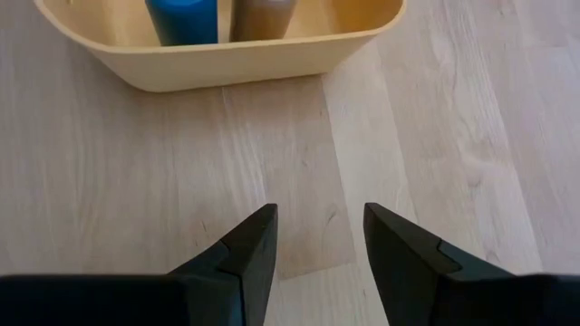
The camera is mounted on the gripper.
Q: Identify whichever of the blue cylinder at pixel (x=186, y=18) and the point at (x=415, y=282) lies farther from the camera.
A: Probably the blue cylinder at pixel (x=186, y=18).
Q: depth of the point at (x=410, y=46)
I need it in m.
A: I'd estimate 0.212 m.
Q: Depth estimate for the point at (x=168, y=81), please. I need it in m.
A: Depth: 0.141 m.
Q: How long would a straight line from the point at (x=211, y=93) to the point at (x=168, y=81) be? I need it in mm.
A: roughly 32 mm
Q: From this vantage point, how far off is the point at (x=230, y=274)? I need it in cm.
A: The depth is 5.9 cm.
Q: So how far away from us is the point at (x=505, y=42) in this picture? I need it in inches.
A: I'd estimate 9.3 in.
